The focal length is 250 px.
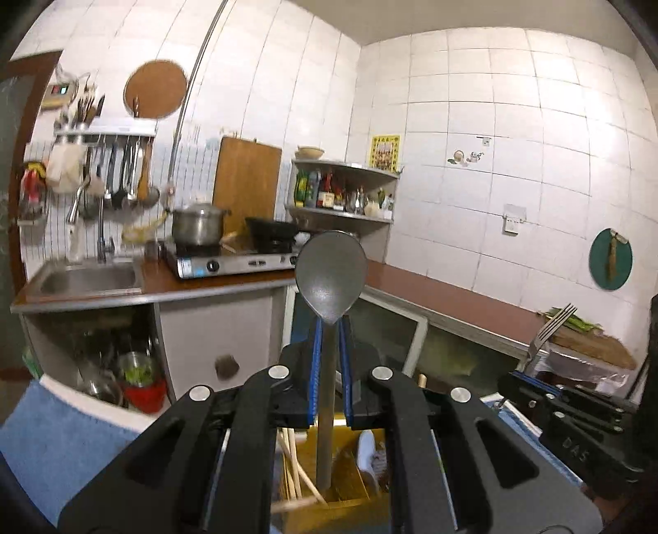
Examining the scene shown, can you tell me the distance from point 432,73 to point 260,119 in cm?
129.1

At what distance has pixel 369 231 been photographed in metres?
1.864

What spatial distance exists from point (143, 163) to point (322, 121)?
1.315m

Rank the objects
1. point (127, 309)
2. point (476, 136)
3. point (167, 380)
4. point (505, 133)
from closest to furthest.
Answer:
point (127, 309) < point (167, 380) < point (505, 133) < point (476, 136)

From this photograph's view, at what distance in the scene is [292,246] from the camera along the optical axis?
53.92 inches

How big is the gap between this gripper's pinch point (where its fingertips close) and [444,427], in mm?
82

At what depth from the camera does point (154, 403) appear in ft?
2.565

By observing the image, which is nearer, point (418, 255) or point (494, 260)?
point (494, 260)

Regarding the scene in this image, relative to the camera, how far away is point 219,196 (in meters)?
1.333

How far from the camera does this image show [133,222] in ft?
3.300

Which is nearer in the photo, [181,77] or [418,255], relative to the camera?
[181,77]

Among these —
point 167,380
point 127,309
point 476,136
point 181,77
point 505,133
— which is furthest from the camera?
point 476,136

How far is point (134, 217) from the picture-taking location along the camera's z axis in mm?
1004

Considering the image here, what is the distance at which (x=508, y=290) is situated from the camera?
3.990ft

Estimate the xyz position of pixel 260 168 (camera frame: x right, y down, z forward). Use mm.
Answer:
(-424, -585, 1478)

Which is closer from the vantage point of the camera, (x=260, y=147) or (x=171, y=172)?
(x=171, y=172)

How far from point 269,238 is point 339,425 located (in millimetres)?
1127

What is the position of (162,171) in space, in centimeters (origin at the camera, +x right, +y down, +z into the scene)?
(-86.5, -47.2, 105.8)

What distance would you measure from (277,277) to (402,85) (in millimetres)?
1703

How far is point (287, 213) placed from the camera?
1.749 metres

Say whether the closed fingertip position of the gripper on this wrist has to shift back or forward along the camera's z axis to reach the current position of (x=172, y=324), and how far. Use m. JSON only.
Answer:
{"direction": "forward", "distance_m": 0.692}

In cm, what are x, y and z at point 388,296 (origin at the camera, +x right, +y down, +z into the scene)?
(27.2, 16.0, 114.4)

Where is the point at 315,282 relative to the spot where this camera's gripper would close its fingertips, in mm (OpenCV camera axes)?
(-6, -25, -13)

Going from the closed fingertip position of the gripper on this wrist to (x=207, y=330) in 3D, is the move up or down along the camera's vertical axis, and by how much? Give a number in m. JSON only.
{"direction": "down", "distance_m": 0.254}

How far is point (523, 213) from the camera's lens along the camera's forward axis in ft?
3.683

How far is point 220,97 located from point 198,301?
114.3cm

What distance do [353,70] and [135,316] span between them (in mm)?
2379
